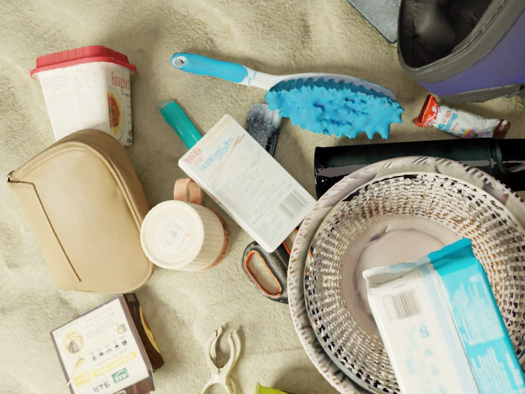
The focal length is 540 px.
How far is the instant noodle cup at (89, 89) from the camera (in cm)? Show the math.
Edge pixels: (30, 72), (135, 72)
Physical size ~ 14.0 cm
Size in the image = 135 - 30 = 105 px
Depth = focal length * physical size / size in the image = 540 * 14.0 / 105 = 72.0 cm
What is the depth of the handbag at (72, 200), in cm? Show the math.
Edge pixels: (56, 141), (129, 292)
Physical size ~ 20.9 cm
Size in the image = sqrt((129 - 56)**2 + (292 - 141)**2) = 168 px
Depth = focal length * physical size / size in the image = 540 * 20.9 / 168 = 67.2 cm
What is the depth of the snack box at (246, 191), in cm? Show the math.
Edge pixels: (200, 138), (293, 230)
Physical size ~ 15.8 cm
Size in the image = sqrt((293 - 200)**2 + (230 - 138)**2) = 131 px
Depth = focal length * physical size / size in the image = 540 * 15.8 / 131 = 65.1 cm
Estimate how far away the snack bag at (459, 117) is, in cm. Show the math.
Edge pixels: (421, 109), (504, 137)
Physical size ~ 10.4 cm
Size in the image = sqrt((504 - 421)**2 + (137 - 109)**2) = 88 px
Depth = focal length * physical size / size in the image = 540 * 10.4 / 88 = 63.8 cm
